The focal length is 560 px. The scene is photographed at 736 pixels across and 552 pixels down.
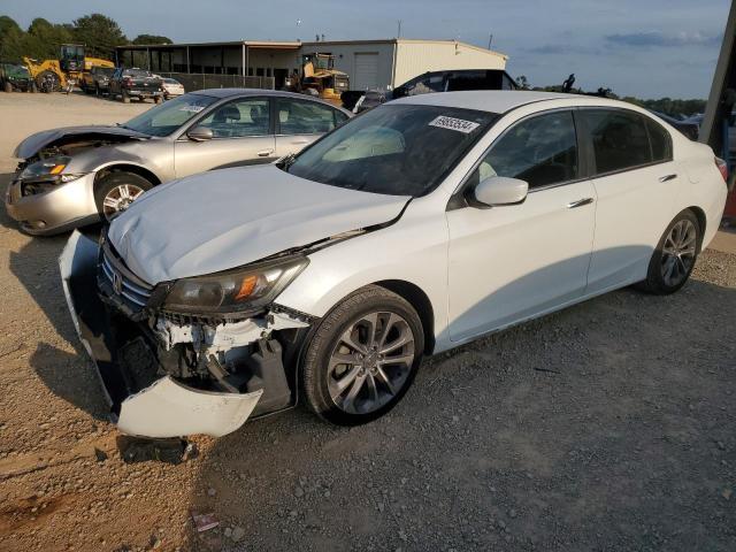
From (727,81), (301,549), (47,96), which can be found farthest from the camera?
(47,96)

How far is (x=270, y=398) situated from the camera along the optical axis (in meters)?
2.65

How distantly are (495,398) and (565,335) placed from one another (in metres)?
1.14

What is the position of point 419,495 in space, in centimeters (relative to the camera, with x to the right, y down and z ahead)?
(24, 103, 264)

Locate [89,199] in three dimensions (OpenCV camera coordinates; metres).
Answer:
(-2.81, -0.77, 5.69)

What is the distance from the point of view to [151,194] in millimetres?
3686

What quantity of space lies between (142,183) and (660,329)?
16.9 ft

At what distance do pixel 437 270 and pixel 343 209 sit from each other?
0.61 metres

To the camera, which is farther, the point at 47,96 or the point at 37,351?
the point at 47,96

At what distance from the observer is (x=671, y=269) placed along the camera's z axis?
4.84m

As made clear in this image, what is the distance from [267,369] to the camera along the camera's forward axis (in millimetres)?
2629

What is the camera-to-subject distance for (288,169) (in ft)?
13.1

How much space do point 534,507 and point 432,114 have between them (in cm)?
247

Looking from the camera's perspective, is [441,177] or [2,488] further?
[441,177]

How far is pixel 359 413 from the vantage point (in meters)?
3.06

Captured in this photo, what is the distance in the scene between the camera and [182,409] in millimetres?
2371

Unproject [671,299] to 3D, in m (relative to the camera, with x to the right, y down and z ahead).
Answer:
(2.69, 0.21, 5.02)

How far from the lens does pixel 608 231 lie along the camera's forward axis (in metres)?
4.00

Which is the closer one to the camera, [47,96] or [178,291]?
[178,291]

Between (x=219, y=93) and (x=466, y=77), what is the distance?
8.36m

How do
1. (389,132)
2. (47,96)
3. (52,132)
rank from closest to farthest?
(389,132)
(52,132)
(47,96)

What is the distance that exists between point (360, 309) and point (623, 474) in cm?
156

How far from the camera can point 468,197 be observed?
10.6ft
